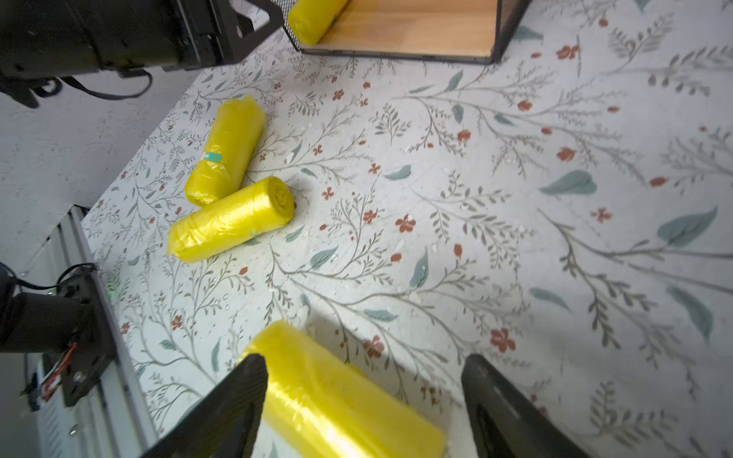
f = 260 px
To place a caption next to the yellow trash-bag roll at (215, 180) outside the gap between the yellow trash-bag roll and the gripper, should it sit to the left or right of the yellow trash-bag roll? Format: JSON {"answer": "left"}
If a tool sits on the left side of the yellow trash-bag roll in the camera's view and pushes it sideways, will the yellow trash-bag roll move away from the gripper? Format: JSON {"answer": "no"}
